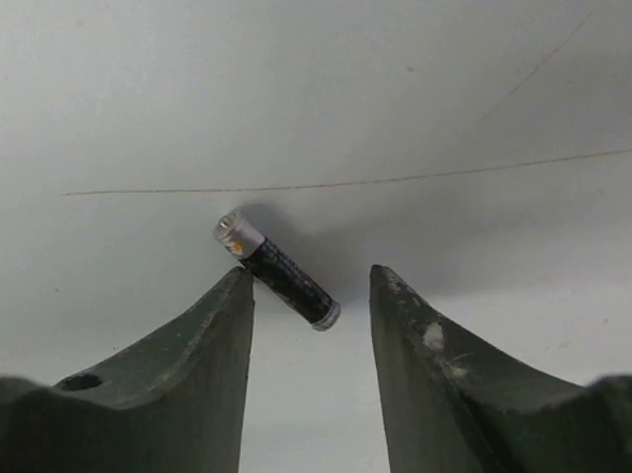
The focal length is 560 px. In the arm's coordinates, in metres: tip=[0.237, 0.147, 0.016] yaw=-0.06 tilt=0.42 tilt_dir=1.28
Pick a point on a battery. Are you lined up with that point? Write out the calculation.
Battery: at (277, 269)
Spot straight below the gripper: (310, 276)
Gap right in the picture ≈ -0.009 m
Gap up in the picture ≈ 0.004 m
Picture right, in the arm's axes = (cos(yaw), sin(yaw)) = (cos(-0.06), sin(-0.06)) = (0.998, -0.060)
Picture up, in the arm's axes = (-sin(yaw), cos(yaw)) = (0.060, 0.998)
Move = gap right · picture right + gap up · picture up = -0.009 · (0.998, -0.060) + 0.004 · (0.060, 0.998) = (-0.009, 0.005) m
Goal = tip + move = (0.237, 0.147) + (-0.009, 0.005) = (0.228, 0.152) m
Distance to move = √((-0.009)² + 0.005²) = 0.010 m
Lined up (within 0.02 m)? 0.010 < 0.02, so yes
